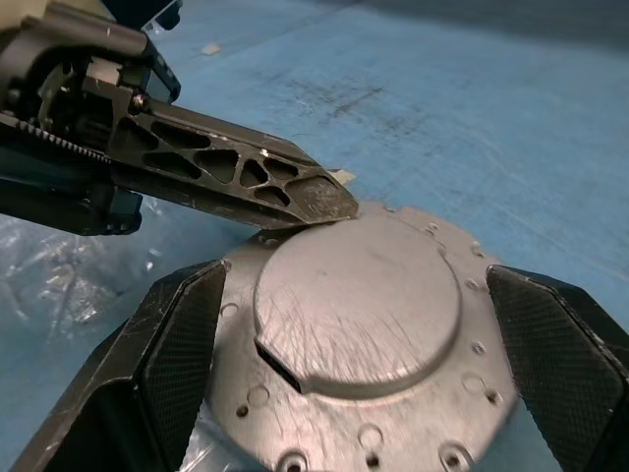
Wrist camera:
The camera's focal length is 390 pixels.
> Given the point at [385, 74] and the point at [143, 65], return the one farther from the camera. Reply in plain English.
I'd go with the point at [385, 74].
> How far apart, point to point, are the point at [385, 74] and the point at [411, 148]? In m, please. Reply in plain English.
I'd say 0.117 meters.
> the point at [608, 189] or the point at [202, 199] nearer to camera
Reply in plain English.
The point at [202, 199] is the nearer one.
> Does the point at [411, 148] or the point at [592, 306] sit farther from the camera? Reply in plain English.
The point at [411, 148], I'd say.
